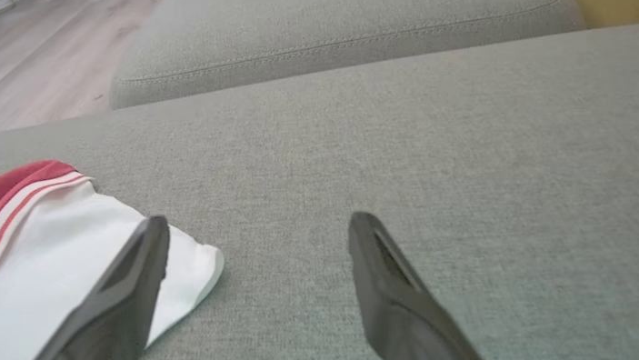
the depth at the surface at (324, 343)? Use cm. Looks like 15.0 cm.
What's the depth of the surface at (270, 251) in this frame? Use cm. Roughly 18.3 cm.
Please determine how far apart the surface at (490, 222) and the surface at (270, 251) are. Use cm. Estimated: 8.7 cm.
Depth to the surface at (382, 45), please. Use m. Somewhere near 0.487 m.
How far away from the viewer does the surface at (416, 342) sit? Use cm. The camera is 7.7 cm from the surface at (416, 342).
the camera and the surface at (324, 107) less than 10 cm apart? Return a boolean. false
